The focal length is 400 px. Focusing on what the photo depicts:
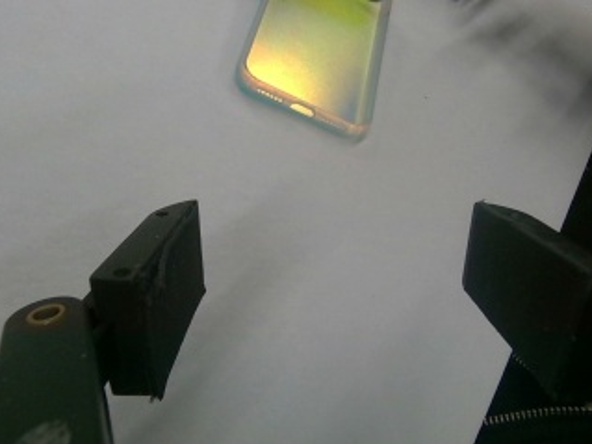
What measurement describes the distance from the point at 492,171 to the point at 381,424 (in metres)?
0.17

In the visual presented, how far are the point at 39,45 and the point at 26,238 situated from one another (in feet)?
0.29

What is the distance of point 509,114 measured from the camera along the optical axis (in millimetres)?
283

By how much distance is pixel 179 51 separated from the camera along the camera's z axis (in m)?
0.20

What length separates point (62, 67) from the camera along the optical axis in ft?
0.55

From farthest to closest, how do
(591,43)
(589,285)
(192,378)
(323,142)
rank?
1. (591,43)
2. (323,142)
3. (192,378)
4. (589,285)

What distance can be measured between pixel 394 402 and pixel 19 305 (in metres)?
0.14

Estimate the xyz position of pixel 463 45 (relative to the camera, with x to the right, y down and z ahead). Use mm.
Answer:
(125, -132, 302)

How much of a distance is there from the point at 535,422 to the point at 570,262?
0.500ft

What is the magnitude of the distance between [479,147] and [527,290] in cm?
19.3

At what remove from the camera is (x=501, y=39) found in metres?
0.33

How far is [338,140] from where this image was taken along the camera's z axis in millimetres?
210

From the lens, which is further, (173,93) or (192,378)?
(173,93)

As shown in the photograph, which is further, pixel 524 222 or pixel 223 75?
pixel 223 75

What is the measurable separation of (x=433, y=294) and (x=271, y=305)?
80 mm

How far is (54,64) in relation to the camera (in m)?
0.17

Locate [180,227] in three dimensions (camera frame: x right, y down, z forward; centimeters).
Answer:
(-2.4, 0.1, 8.6)

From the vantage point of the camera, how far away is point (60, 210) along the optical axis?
14.3 centimetres

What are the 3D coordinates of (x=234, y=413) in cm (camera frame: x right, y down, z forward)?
(-2.1, 6.4, 13.4)

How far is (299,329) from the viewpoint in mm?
156

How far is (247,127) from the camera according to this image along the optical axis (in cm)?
19.1

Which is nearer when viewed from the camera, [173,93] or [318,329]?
[318,329]

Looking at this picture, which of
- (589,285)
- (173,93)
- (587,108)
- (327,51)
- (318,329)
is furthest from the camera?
(587,108)
